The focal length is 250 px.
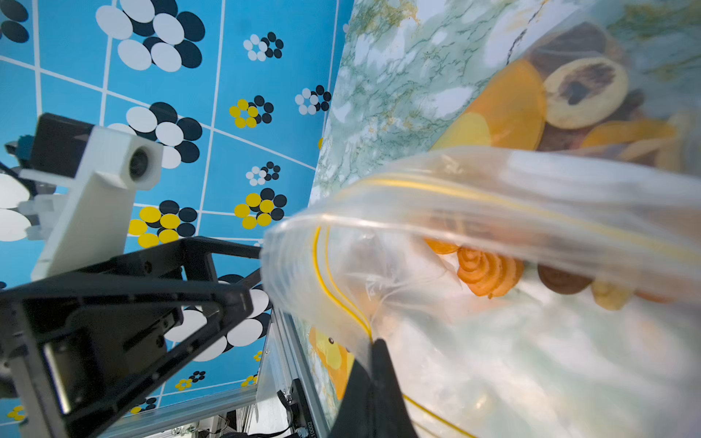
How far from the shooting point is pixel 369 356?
8.1 centimetres

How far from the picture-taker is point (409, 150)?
25.1 centimetres

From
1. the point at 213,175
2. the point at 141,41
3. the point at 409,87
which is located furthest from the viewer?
the point at 213,175

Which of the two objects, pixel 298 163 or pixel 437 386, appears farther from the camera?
pixel 298 163

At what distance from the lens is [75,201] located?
0.431 ft

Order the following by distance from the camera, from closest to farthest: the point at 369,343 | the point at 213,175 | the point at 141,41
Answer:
1. the point at 369,343
2. the point at 141,41
3. the point at 213,175

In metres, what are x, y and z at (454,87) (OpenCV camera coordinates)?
(0.079, -0.103, 0.214)

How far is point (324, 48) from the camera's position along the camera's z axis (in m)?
0.454

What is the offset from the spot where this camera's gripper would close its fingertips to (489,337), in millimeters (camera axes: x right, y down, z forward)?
(84, 27, 69)

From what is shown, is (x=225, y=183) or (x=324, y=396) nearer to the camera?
(x=324, y=396)

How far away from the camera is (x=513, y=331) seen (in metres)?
0.153

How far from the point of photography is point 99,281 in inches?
4.26

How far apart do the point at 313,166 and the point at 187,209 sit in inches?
9.62

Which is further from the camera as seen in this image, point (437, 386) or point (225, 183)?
point (225, 183)

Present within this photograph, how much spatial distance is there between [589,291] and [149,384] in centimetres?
22.0

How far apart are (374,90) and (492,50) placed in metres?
0.160

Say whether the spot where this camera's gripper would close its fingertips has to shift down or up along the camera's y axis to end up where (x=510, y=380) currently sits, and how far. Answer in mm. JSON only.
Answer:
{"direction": "down", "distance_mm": 45}

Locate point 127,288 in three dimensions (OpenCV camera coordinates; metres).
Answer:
(-0.106, 0.031, 0.109)

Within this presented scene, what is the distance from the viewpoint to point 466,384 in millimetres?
172

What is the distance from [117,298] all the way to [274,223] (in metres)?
0.427

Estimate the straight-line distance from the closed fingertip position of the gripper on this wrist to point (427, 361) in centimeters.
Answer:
12.1

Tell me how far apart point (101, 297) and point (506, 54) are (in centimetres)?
27.1

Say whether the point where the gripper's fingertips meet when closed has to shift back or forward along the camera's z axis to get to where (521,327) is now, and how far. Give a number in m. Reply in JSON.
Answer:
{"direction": "forward", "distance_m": 0.055}

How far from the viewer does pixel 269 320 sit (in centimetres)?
61.7

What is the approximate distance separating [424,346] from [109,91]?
505 mm

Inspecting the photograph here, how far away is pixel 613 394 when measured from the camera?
0.116m

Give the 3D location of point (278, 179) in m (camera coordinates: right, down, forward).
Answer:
(-0.175, -0.067, 0.499)
